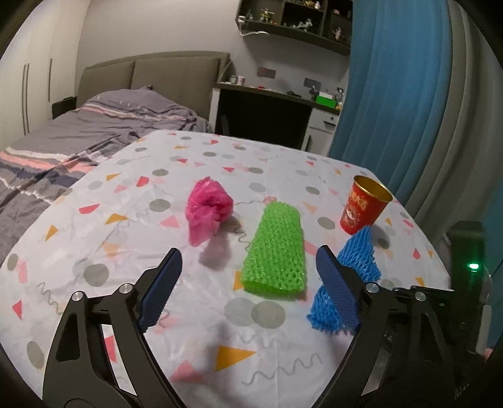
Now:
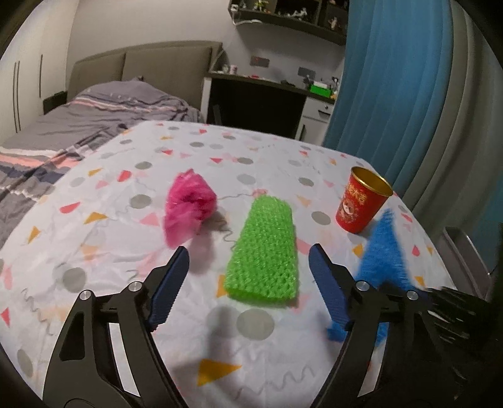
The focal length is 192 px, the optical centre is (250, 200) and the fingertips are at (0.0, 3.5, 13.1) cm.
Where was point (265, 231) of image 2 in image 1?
[277, 232]
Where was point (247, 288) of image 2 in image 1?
[262, 281]
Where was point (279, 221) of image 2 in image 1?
[289, 224]
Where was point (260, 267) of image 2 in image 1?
[273, 263]
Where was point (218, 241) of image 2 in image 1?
[234, 242]
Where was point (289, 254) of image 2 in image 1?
[298, 253]
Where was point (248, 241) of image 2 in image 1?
[262, 241]
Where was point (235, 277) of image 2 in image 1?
[252, 271]
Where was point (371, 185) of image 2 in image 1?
[372, 192]
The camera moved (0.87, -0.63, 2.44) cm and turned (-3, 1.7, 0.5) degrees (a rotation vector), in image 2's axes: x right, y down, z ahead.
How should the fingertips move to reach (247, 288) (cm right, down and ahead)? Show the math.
In image 1: (262, 281)
Lens distortion: small
With the camera's turn undone = (262, 281) rotated by (3, -1.7, -0.5) degrees = (257, 269)
Disparity in y = 269 − 288 = -19 px
Pixels from centre = 269 − 200 = 69 px
Depth = (focal length × move down − pixels from centre × move ahead) ÷ disparity = (192 × (-0.63) − 69 × 2.44) ÷ (-19) = (-120.96 − 168.36) ÷ (-19) = -289.32 ÷ (-19) = 15.2 cm
Right of the camera ≈ -0.2 cm
Down from the camera ≈ 7.6 cm
From the fingertips = (right, down, depth) − fingertips = (-0.2, 7.6, 15.2) − (0.0, 3.5, 13.1) = (-0.2, 4.1, 2.1) cm
Would the fingertips close on that exact spot? no
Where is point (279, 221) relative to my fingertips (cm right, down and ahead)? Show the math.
In image 1: (289, 224)
Lens distortion: small
With the camera's turn undone = (289, 224) rotated by (3, -1.7, -0.5) degrees = (283, 213)
Disparity in y = 213 − 221 = -8 px, too small to triangulate
Depth by eye ≈ 19.9 cm
Right of the camera = (x − centre x) × depth ÷ focal length = (279 − 250) × 19.9 ÷ 192 = 3.0 cm
Down from the camera = (y − centre y) × depth ÷ focal length = (221 − 200) × 19.9 ÷ 192 = 2.2 cm
From the fingertips = (right, down, depth) − fingertips = (3.0, 2.2, 19.9) − (0.0, 3.5, 13.1) = (3.0, -1.3, 6.8) cm
Would the fingertips close on that exact spot? no
